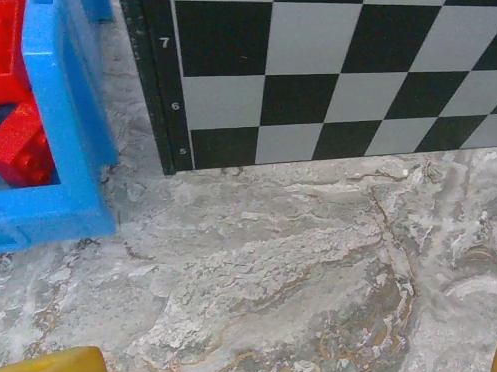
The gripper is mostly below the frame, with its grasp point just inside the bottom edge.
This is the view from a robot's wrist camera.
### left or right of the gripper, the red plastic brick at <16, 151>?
left

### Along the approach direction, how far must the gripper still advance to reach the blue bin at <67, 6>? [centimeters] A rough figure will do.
approximately 13 cm

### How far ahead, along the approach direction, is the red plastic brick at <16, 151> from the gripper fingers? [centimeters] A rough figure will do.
approximately 13 cm

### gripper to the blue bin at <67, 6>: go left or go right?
left

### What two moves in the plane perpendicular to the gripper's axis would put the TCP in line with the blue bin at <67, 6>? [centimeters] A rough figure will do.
left 10 cm; up 8 cm

